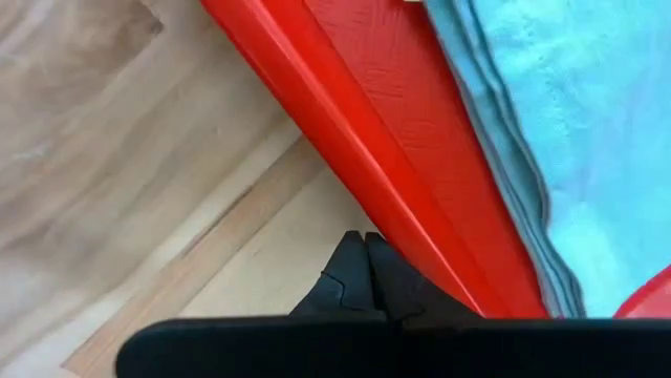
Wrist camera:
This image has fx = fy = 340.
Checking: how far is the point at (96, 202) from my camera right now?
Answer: 9.3cm.
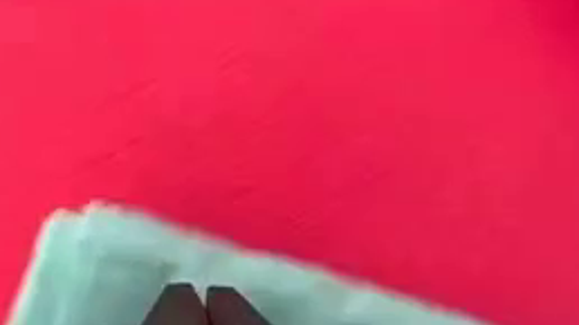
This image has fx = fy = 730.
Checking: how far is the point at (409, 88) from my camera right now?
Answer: 13.9cm.
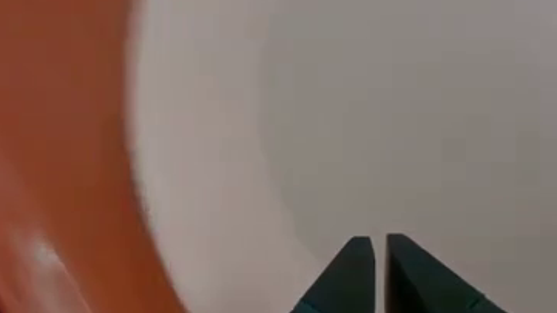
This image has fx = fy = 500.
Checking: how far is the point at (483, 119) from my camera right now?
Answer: 14.8cm.
